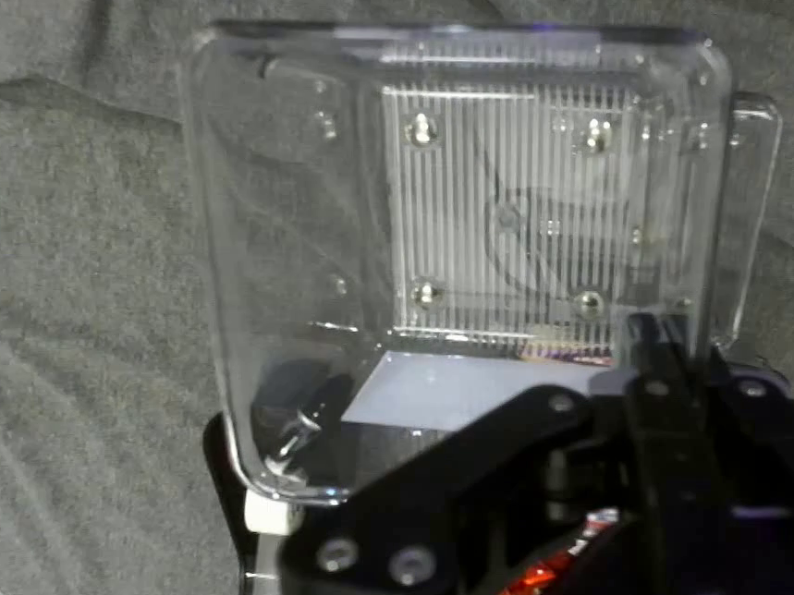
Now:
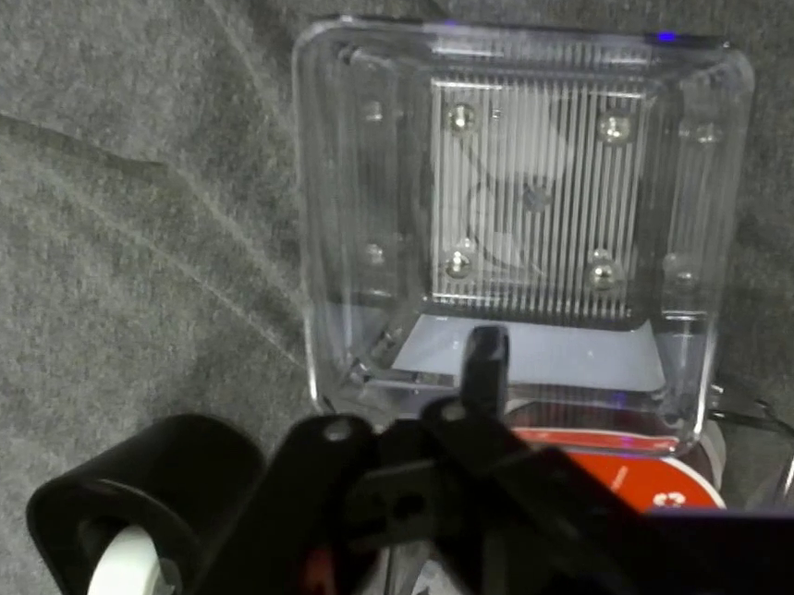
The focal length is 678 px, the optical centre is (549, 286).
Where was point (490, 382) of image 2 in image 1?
on the gripper
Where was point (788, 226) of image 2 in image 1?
[787, 223]
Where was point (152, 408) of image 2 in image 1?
[273, 353]
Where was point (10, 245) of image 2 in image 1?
[166, 220]
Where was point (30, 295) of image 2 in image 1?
[179, 260]
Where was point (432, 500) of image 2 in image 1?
on the gripper
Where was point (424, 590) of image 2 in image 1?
hidden
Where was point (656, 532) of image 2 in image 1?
on the gripper
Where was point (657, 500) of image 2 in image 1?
hidden
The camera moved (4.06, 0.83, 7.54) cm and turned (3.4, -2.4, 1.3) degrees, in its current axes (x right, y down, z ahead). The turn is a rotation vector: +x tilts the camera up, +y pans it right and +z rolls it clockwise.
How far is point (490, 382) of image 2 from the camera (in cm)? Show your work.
Match in image 1: it moves with the camera, so can't triangulate
Depth by eye ≈ 13.2 cm
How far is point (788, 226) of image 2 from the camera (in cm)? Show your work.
Match in image 1: (787, 223)
Lens distortion: small
Corrected for the turn = (787, 223) rotated by (-3.4, 2.4, -1.3) degrees = (817, 257)
Disparity in y = 257 - 226 = 31 px
Pixels from centre = 257 - 286 = -29 px
Depth = (focal length · move down - pixels from centre · move ahead) / disparity = (678 · 0.83 - (-29) · 7.54) / 31 = (562.74 - (-218.66)) / 31 = 781.4 / 31 = 25.2 cm
